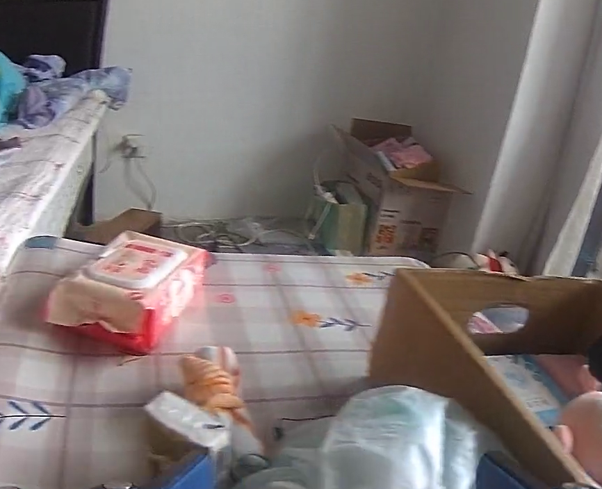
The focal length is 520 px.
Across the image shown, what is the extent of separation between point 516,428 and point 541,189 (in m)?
1.704

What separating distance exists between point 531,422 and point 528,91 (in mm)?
1601

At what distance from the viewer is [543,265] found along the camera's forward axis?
5.762 feet

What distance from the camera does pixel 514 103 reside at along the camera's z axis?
1.609 m

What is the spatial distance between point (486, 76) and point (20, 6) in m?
1.688

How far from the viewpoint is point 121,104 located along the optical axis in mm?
1743

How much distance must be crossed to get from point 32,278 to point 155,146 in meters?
1.483

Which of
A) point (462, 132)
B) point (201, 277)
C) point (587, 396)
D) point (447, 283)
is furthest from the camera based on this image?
point (462, 132)

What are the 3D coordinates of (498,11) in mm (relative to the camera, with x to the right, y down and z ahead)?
(684, -880, 1659)

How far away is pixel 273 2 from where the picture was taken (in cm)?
183.7

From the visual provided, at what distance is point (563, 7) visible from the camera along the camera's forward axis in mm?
1491

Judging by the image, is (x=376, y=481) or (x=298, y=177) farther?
(x=298, y=177)

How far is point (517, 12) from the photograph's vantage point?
5.149 feet

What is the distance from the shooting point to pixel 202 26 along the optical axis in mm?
1811

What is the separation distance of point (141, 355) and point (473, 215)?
61.78 inches

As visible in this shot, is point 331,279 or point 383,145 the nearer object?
point 331,279

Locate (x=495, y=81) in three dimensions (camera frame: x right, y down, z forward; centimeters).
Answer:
(66.9, -60.4, 169.6)

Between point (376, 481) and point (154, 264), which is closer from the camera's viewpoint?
point (376, 481)

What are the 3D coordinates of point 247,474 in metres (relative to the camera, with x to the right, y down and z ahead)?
(-0.038, 0.151, 0.319)

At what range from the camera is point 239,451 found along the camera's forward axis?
0.331 meters

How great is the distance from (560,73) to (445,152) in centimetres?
56.0

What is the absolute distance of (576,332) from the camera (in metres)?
0.551

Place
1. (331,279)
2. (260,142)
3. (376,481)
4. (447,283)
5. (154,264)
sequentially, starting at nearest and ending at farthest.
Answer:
(376,481) < (447,283) < (154,264) < (331,279) < (260,142)
